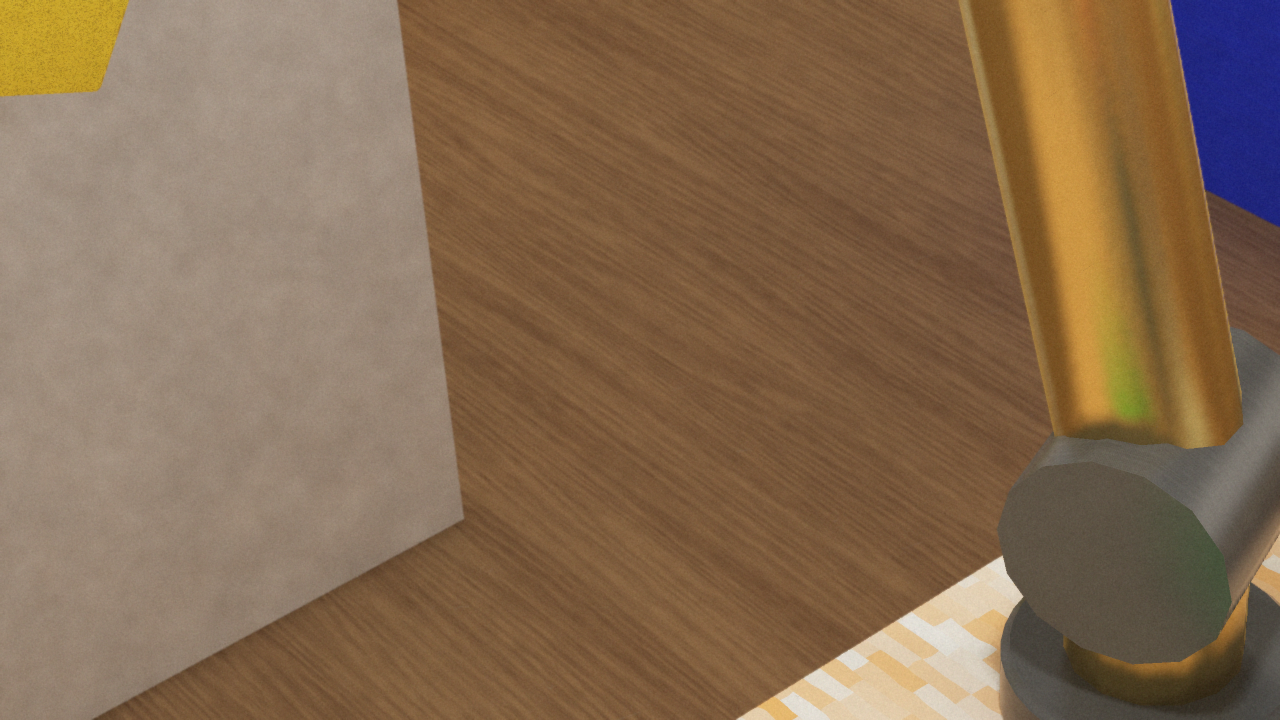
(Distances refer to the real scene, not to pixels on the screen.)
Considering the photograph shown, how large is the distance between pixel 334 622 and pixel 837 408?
57.3cm

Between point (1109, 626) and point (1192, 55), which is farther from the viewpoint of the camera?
point (1192, 55)

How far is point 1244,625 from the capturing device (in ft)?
3.891

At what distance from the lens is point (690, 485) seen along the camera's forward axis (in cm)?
280.1

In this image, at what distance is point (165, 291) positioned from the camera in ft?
7.915

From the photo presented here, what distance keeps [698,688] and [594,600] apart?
0.528 feet

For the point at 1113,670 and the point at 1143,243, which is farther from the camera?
the point at 1113,670

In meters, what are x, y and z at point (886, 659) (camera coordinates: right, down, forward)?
(0.111, 0.134, 1.267)

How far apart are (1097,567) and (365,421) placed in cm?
156.4

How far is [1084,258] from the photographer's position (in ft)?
3.511

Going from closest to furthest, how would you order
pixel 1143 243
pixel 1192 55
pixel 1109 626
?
pixel 1143 243 < pixel 1109 626 < pixel 1192 55

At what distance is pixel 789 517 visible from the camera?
2750 mm

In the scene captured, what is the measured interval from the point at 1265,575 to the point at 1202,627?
0.624 ft

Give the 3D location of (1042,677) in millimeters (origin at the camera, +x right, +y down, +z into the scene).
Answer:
(171, 135, 1200)

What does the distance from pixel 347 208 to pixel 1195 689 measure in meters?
1.438

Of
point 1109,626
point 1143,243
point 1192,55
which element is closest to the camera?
point 1143,243

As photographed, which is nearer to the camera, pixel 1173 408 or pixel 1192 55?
pixel 1173 408

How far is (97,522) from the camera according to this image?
2476 millimetres

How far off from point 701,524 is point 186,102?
2.314ft

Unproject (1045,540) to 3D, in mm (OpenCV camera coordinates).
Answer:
(163, 73, 1136)

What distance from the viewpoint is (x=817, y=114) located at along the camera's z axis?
11.017 ft

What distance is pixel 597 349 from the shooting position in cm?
299.8

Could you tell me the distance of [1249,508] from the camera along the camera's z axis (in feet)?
3.652
